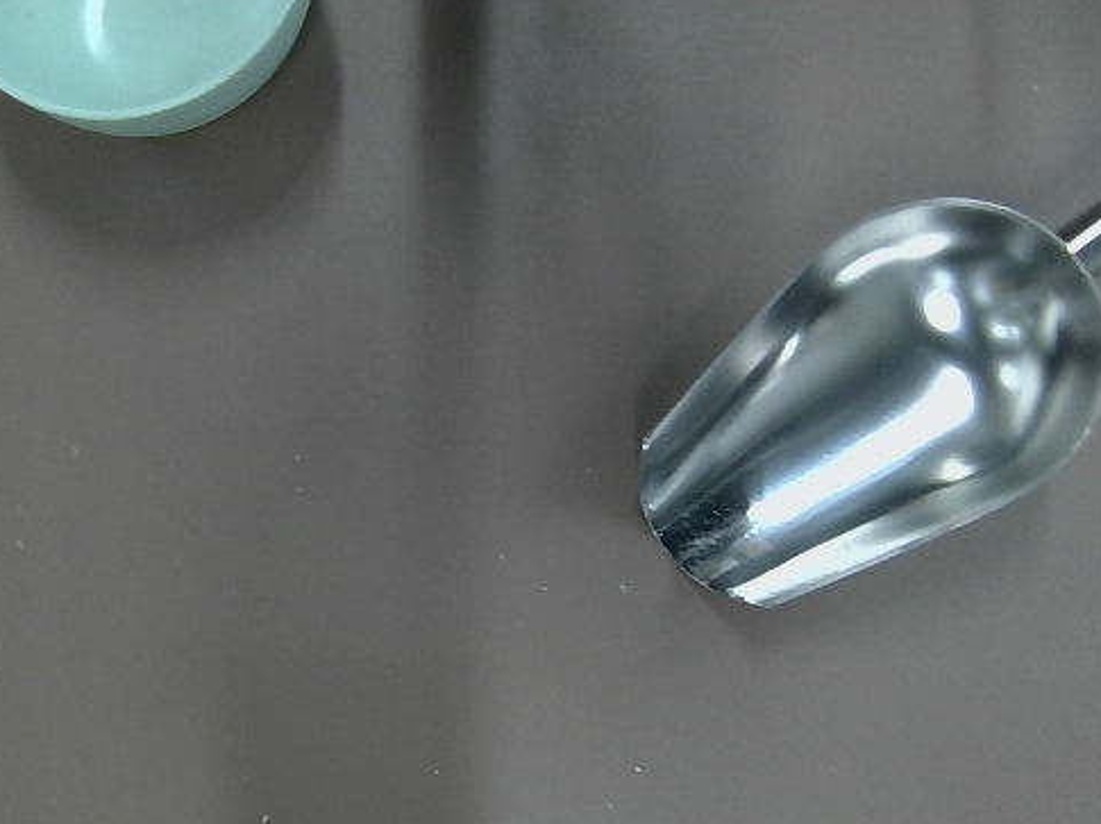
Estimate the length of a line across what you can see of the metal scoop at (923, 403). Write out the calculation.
Physical size ≈ 10.0 cm
Edges: (840, 236), (980, 516)
Size in pixels = √((980 - 840)² + (516 - 236)²) = 313 px
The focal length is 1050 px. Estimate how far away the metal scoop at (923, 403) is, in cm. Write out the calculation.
Distance from the camera = focal length × physical size / size in pixels = 1050 × 10.0 / 313 = 33.5 cm
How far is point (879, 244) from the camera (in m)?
0.336
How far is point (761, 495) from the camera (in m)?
0.348
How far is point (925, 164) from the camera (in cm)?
36.7
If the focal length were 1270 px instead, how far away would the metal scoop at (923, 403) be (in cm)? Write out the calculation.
Distance from the camera = focal length × physical size / size in pixels = 1270 × 10.0 / 313 = 40.6 cm
